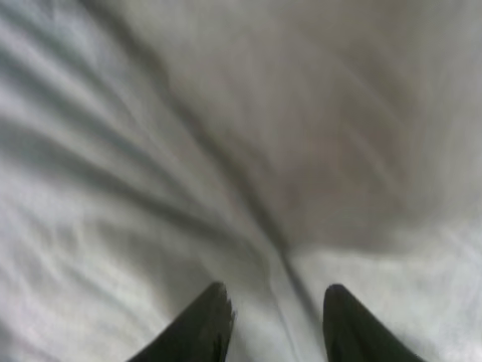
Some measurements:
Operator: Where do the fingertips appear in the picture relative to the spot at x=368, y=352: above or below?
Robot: Above
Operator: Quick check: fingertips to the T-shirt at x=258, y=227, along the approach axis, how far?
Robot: Approx. 2.8 centimeters
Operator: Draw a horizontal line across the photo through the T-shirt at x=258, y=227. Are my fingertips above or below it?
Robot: Below
